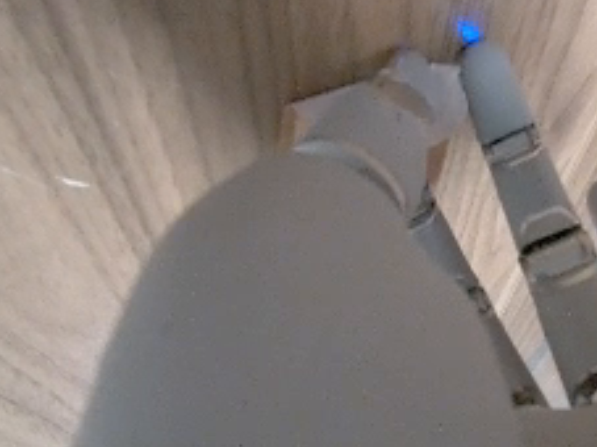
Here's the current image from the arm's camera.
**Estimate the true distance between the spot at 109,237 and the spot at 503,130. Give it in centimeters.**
The real-world distance between the spot at 109,237 and the spot at 503,130 is approximately 9.6 cm.

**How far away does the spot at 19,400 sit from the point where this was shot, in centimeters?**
Along the camera's viewing axis, the spot at 19,400 is 19.1 cm out.

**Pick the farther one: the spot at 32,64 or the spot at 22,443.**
Between the spot at 32,64 and the spot at 22,443, the object deeper in the scene is the spot at 22,443.

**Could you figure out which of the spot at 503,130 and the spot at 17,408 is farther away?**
Of the pair the spot at 503,130 and the spot at 17,408, the one farther out is the spot at 17,408.

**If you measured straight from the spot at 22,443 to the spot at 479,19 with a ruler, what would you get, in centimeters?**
From the spot at 22,443 to the spot at 479,19 it is 18.7 cm.

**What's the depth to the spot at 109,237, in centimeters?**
The scene depth at the spot at 109,237 is 15.3 cm.

